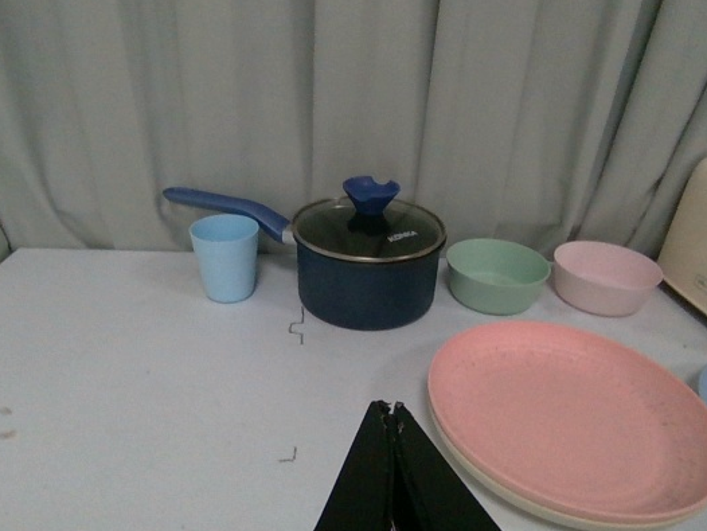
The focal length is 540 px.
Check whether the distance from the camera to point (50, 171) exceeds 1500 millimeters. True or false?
False.

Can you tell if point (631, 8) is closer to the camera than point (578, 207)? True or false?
True.

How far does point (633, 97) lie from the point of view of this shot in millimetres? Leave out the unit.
620

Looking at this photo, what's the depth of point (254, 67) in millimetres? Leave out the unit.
576

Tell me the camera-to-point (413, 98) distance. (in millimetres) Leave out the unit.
603

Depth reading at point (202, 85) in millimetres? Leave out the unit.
577

